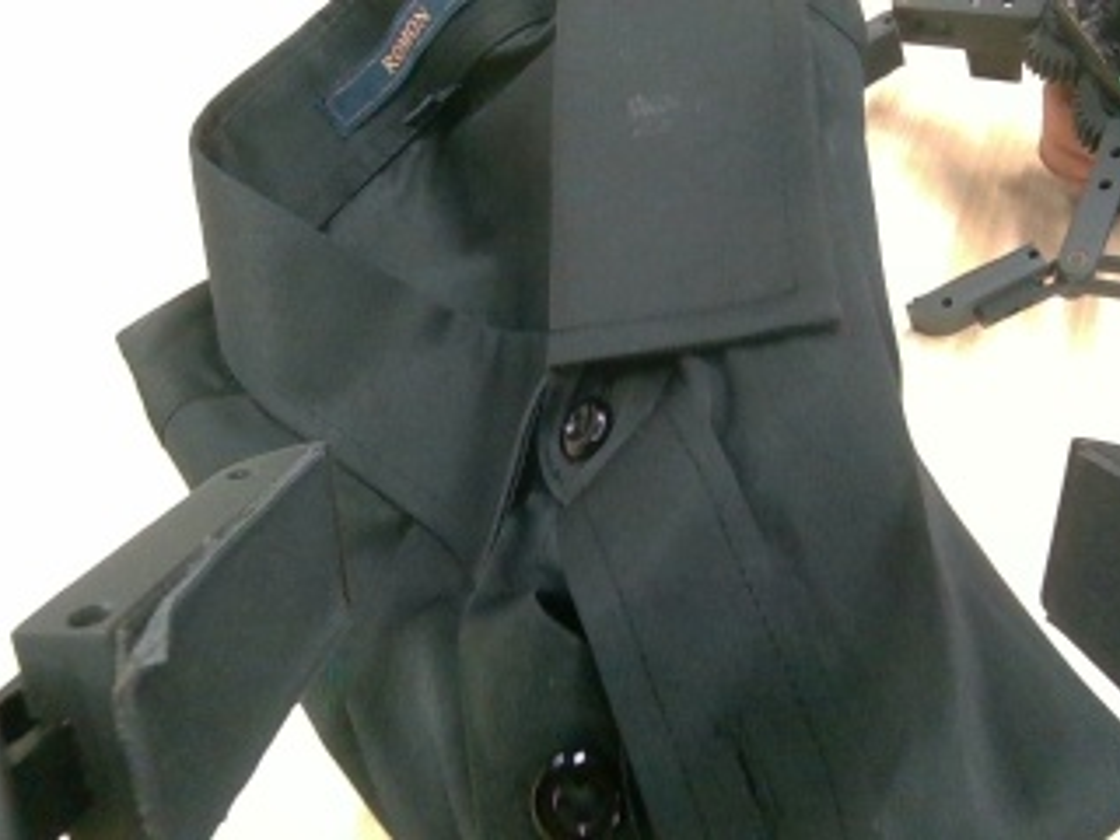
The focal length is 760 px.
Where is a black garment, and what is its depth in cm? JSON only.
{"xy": [530, 302], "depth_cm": 17.3}
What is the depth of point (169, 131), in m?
0.21
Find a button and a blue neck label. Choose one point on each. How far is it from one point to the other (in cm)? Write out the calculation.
Button: pixel (579, 792), depth ≈ 8.8 cm
Blue neck label: pixel (365, 92), depth ≈ 18.9 cm
Offset across the image ≈ 13.8 cm
Depth offset = 18.9 - 8.8 = 10.1 cm
Total distance = √(offset across the image² + depth offset²) = √(13.8² + 10.1²) = 17.1 cm
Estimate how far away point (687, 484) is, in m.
0.10
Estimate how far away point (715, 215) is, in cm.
11.8
